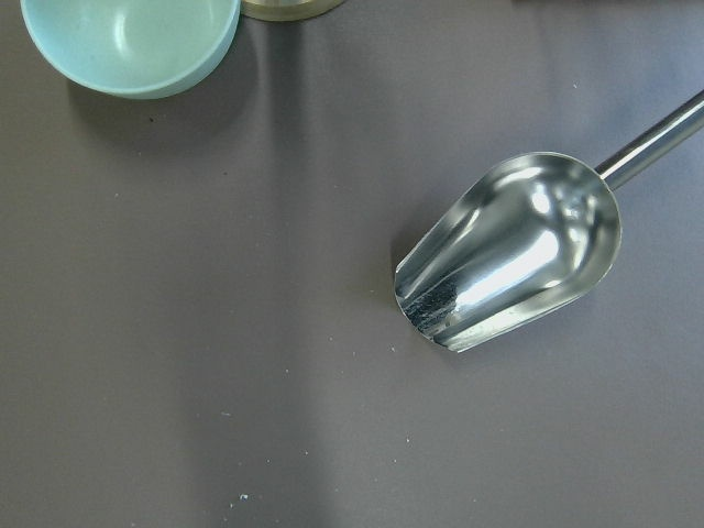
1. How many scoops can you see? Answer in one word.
One
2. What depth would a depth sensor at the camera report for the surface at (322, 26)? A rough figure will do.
37 cm
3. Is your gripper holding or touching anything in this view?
No, nothing can be seen held or touched by my gripper.
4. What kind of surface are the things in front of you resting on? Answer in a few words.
A plain, dark grey surface
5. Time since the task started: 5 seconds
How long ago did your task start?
My task started 5 seconds ago.
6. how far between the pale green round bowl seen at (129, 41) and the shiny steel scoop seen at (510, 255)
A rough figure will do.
30 cm
